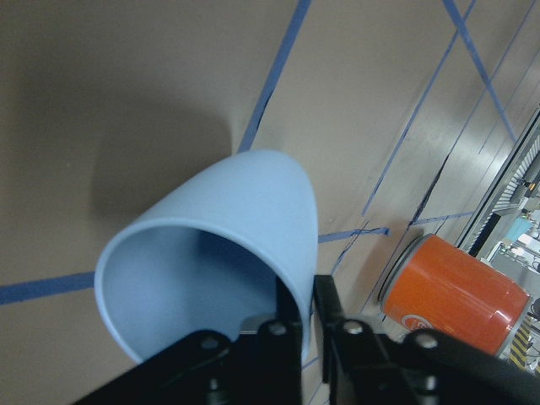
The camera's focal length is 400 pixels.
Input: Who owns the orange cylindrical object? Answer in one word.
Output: Unknown
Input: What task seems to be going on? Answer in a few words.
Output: Picking up or moving a cup
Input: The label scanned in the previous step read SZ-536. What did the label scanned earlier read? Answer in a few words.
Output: SZ-536
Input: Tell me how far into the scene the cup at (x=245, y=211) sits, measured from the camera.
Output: Approximately 5.6 in
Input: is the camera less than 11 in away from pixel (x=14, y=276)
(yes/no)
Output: Yes
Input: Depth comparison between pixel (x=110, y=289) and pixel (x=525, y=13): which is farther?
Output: Pixel (x=525, y=13)
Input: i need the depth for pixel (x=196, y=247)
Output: Approximately 8.1 in
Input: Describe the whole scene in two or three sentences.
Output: A light blue cup is at the black gripper, above a beige surface marked with strips of blue tape. An orange cylindrical object with a metallic-looking rim is off to the right. Some metal framework and other equipment can be seen in the background.
